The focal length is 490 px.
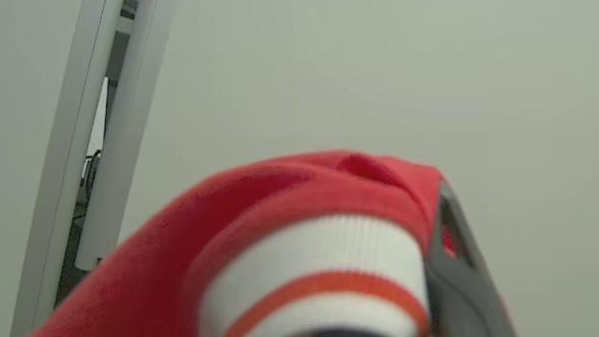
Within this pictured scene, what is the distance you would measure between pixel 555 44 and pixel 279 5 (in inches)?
18.09

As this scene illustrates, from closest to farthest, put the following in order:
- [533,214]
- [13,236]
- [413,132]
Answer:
[13,236]
[413,132]
[533,214]

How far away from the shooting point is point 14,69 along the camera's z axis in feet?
1.68

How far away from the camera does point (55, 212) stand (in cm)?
54.4

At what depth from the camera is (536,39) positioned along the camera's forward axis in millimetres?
711

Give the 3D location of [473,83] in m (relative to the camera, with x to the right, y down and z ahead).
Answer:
(0.254, -0.127, 0.684)

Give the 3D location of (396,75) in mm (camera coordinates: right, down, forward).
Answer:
(128, -125, 640)

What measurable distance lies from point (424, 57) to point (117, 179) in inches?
15.71

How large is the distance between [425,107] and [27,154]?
1.489 feet

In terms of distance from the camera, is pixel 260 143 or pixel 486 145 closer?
pixel 260 143

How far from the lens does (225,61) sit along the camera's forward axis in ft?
1.87

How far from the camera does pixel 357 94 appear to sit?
62.6 centimetres

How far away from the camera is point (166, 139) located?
56.3 cm

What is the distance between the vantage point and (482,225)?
738mm

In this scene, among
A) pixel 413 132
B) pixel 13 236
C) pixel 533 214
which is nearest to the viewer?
pixel 13 236

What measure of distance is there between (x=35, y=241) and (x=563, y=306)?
83.7 centimetres

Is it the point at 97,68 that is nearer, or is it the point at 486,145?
the point at 97,68

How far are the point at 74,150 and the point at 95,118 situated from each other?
3.8 cm

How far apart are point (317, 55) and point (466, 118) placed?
9.73 inches

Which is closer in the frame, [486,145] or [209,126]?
[209,126]

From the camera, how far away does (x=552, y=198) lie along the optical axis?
0.78 m

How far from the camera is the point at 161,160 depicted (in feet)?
1.85

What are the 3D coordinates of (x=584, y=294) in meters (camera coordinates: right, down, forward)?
(0.560, 0.254, 0.866)
